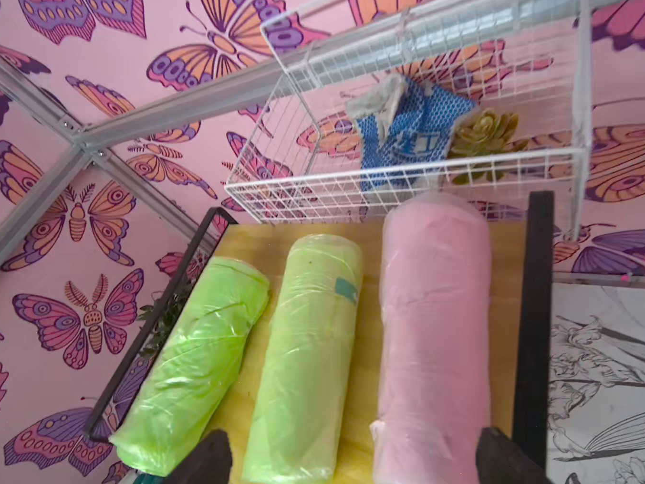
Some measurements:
Prompt: To put the succulent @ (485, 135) at the image centre by turning the camera, should the camera turn right or left?
a: right
b: left
Response: a

Prompt: Which way would you flick the succulent, right or left from the camera's view, to widen its gap to the green roll @ (295, 432)?
a: left
b: right
Response: b

Prompt: Shifting the green roll @ (295, 432) which way, left or right in the camera view, would widen the horizontal gap between it and the pink roll @ (434, 287)?
a: right
b: left
Response: b

Prompt: A time-of-flight sensor at the camera times light round trips. Which gives the shorter round trip: the green roll @ (295, 432) or the succulent?
a: the green roll
b: the succulent
Response: a

